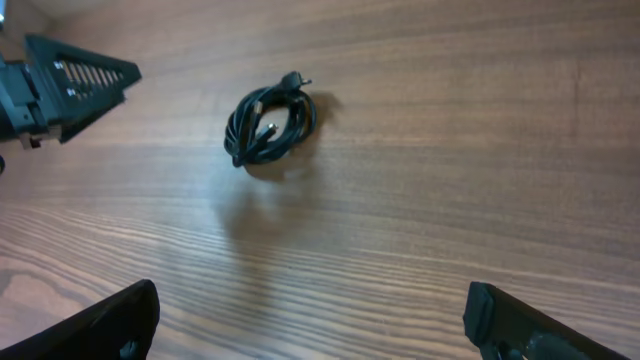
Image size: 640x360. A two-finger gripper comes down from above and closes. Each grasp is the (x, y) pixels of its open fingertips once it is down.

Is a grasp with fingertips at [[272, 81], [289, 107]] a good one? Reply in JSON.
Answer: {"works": false, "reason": "slips"}

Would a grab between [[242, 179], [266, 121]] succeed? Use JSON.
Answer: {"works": true}

